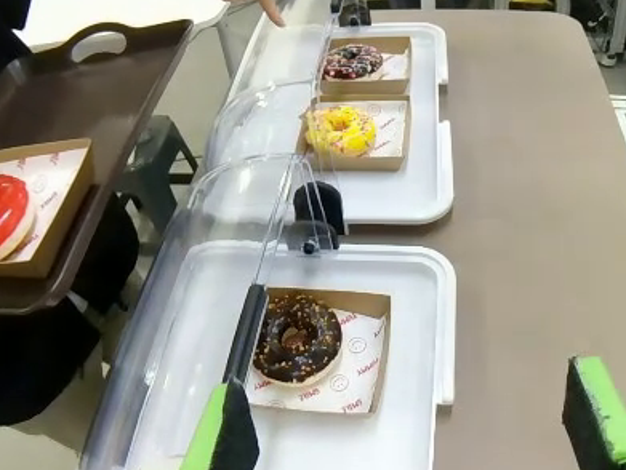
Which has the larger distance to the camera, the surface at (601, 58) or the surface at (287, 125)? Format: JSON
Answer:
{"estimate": "surface at (601, 58)"}
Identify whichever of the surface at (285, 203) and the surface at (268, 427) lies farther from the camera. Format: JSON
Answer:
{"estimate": "surface at (285, 203)"}
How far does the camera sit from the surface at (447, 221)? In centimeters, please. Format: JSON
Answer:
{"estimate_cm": 66.3}
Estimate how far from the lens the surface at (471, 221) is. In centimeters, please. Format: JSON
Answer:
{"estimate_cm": 65.8}
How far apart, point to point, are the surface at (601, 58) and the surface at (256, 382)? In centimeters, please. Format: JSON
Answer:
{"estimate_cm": 239.7}
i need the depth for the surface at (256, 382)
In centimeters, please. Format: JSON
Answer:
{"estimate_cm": 54.0}
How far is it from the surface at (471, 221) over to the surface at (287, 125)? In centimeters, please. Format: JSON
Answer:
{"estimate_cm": 24.0}
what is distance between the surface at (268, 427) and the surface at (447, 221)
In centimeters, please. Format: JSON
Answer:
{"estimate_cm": 31.3}
